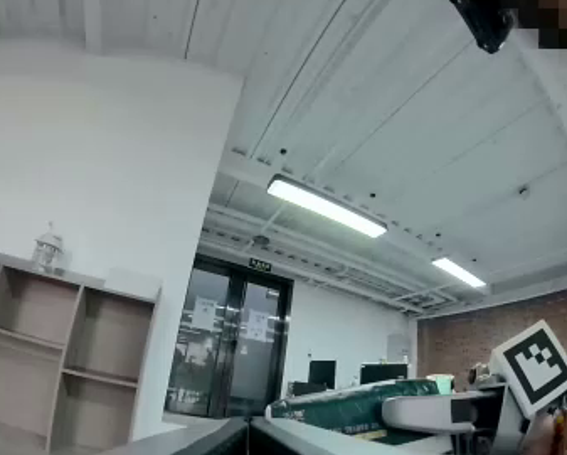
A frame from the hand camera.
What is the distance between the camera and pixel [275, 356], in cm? It's 369 centimeters away.
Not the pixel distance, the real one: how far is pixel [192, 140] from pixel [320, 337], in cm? Roughly 384 centimeters.
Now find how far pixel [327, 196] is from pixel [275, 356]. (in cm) Looks like 280 centimeters.
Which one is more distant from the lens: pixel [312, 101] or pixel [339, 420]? That would be pixel [312, 101].
